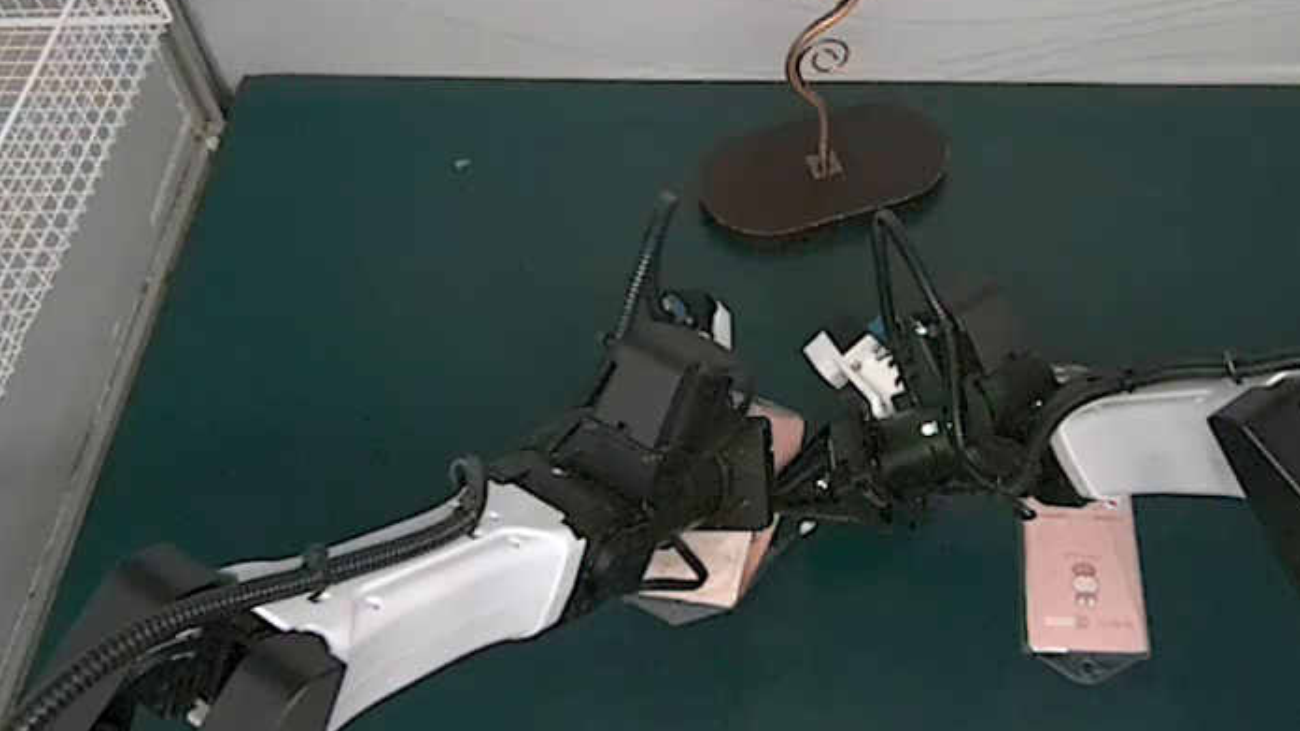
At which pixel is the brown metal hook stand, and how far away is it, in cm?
(804, 178), 115.9 cm
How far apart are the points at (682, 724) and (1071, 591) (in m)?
0.275
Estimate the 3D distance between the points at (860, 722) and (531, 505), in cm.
33.5
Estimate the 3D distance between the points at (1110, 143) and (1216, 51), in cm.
13.3
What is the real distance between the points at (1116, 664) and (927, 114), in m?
0.503
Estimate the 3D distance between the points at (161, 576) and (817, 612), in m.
0.519
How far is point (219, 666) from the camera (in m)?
0.494
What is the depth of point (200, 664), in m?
0.498
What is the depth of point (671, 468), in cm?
71.2
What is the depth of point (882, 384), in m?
0.952
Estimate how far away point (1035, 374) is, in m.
0.861
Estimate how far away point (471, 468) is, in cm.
63.4
